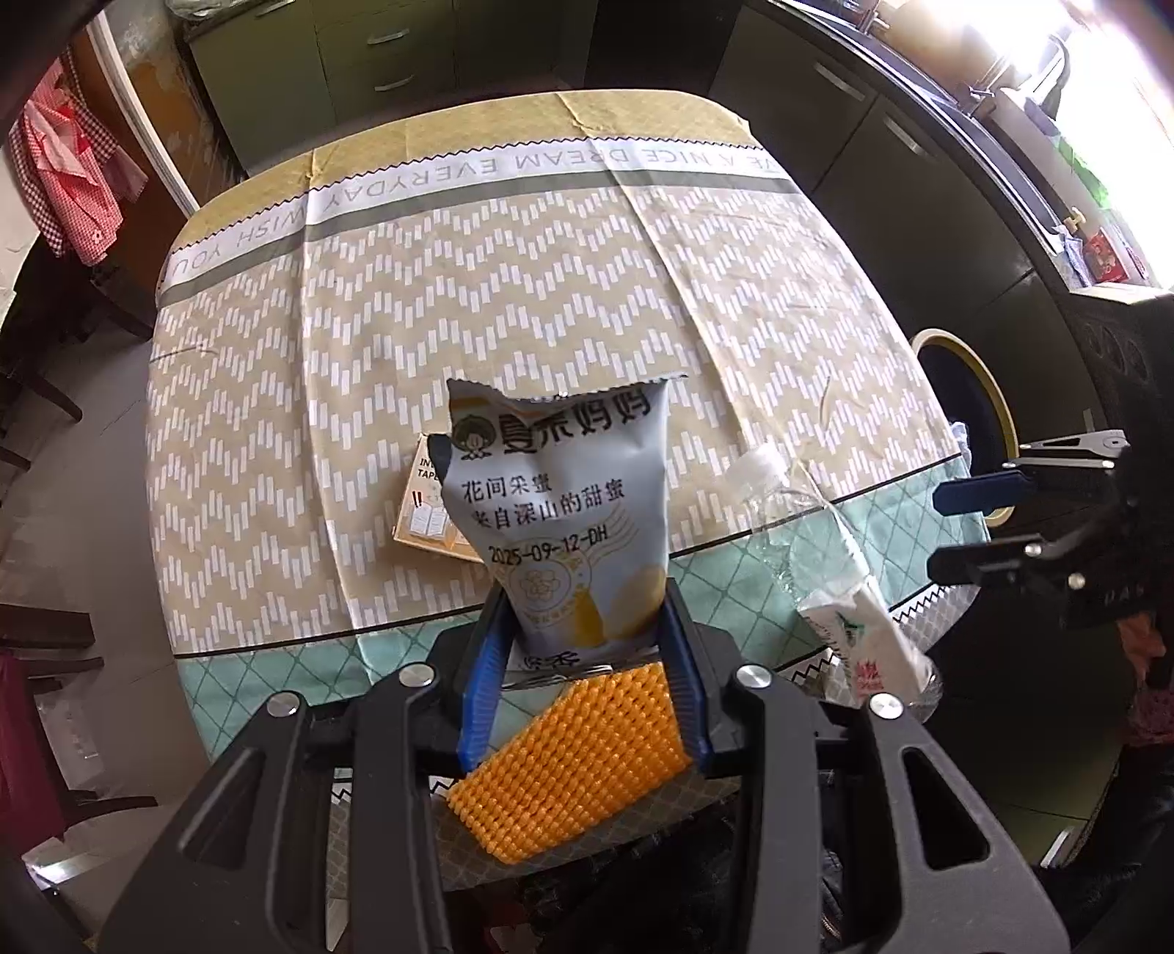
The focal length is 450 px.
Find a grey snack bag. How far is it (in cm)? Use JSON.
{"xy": [562, 506], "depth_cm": 8.6}
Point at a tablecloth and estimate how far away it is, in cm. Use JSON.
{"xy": [478, 293], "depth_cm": 25.8}
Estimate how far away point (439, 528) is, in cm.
20.9
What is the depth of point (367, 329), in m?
0.244
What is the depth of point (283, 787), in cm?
4.4
